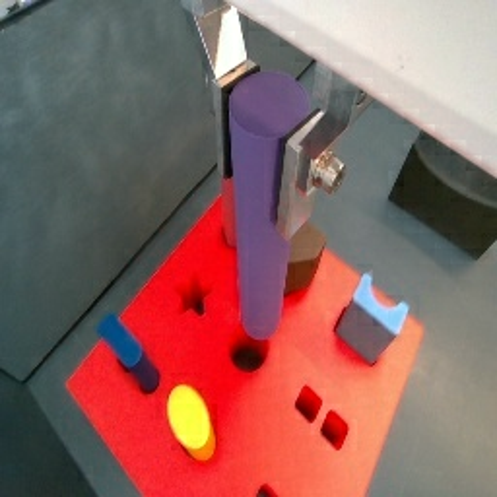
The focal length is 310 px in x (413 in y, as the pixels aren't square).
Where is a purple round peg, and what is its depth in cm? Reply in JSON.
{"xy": [265, 107], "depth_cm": 12.4}
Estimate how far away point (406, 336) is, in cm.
27.8
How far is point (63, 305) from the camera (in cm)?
31.9
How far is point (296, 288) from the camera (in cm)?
28.5
